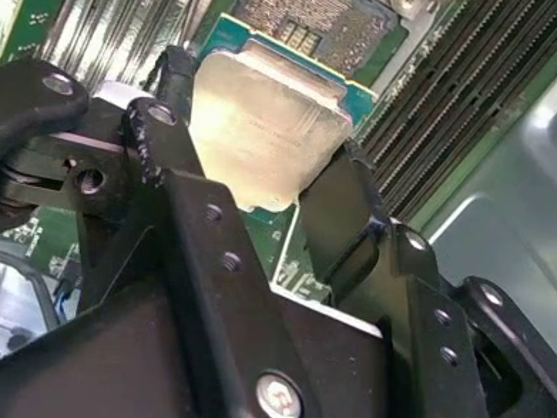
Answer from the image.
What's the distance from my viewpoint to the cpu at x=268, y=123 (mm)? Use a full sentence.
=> From where the picture was taken, the cpu at x=268, y=123 is about 142mm away.
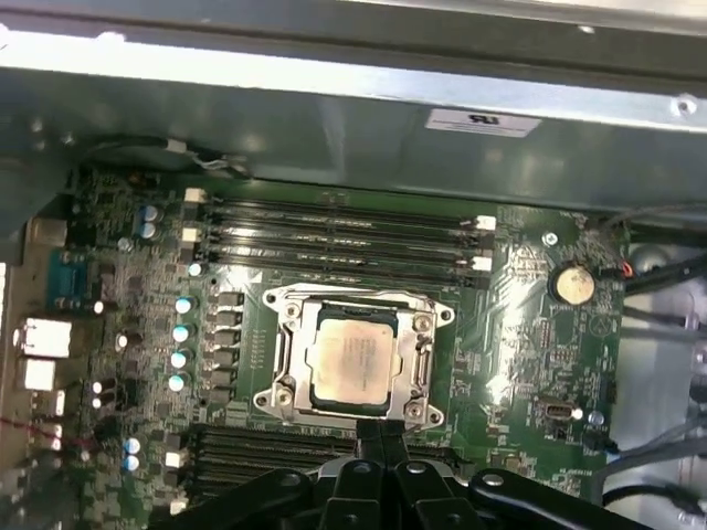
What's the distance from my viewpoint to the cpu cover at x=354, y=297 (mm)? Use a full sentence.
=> From where the picture was taken, the cpu cover at x=354, y=297 is about 234mm away.
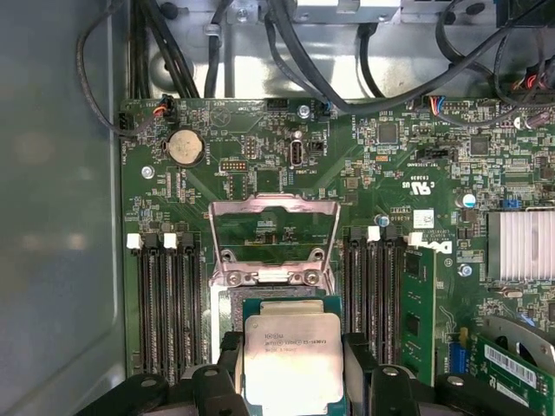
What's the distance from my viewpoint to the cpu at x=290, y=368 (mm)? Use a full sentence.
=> From where the picture was taken, the cpu at x=290, y=368 is about 149mm away.
